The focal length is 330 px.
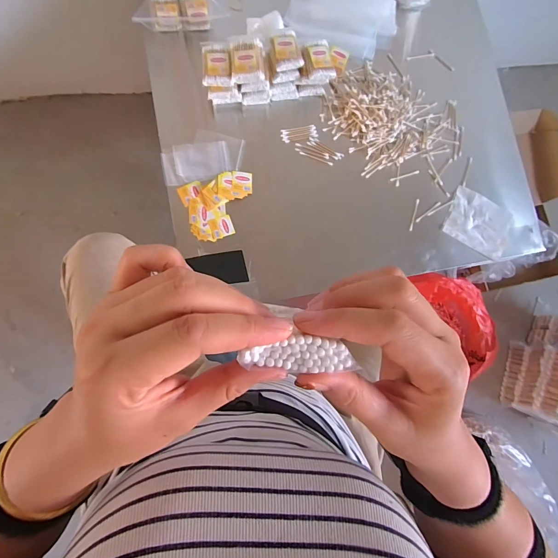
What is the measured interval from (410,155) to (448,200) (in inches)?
4.91

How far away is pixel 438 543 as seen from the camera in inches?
11.27

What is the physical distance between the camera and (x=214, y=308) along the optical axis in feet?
0.51

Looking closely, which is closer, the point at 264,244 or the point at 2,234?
the point at 264,244

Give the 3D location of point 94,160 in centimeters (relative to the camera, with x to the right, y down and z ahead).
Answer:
(-58.9, -38.0, 104.5)

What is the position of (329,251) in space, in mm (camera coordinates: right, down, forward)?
(101, -56, 659)

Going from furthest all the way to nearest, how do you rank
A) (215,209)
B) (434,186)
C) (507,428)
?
(507,428)
(434,186)
(215,209)

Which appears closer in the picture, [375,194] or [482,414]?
[375,194]

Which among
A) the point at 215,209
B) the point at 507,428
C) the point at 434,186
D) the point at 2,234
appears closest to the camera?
the point at 215,209

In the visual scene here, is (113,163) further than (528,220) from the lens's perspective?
Yes

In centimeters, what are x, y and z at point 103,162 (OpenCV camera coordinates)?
(-56.1, -37.6, 104.7)

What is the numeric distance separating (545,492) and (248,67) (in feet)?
4.17

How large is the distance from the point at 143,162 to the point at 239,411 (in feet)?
3.12

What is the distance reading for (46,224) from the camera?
1011 millimetres

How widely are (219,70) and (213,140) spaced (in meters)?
0.12

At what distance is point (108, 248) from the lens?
575mm

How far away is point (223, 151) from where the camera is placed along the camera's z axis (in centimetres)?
64.6

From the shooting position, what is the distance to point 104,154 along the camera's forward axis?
1053 mm

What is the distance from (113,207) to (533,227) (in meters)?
1.13

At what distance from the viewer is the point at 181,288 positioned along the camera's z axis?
0.15 m

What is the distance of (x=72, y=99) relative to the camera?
1.06 meters

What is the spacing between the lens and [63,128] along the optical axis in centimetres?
110.1

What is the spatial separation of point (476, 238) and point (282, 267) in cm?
41.7
